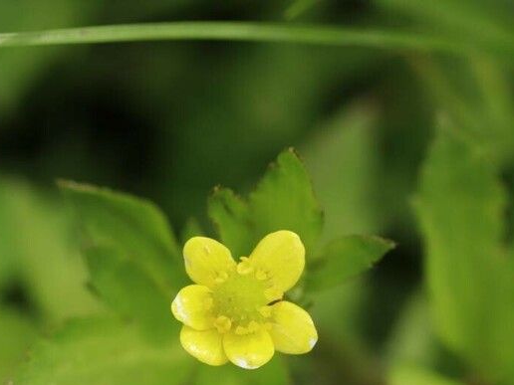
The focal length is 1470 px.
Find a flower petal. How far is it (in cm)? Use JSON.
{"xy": [280, 258], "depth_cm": 11.4}
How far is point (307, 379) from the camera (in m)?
0.159
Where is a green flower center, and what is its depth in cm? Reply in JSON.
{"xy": [243, 299], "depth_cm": 11.3}
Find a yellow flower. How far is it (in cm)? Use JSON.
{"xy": [243, 302], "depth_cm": 11.3}
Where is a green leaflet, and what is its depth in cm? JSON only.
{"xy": [462, 246], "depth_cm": 14.2}
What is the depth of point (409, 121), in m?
0.188
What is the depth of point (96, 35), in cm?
13.0
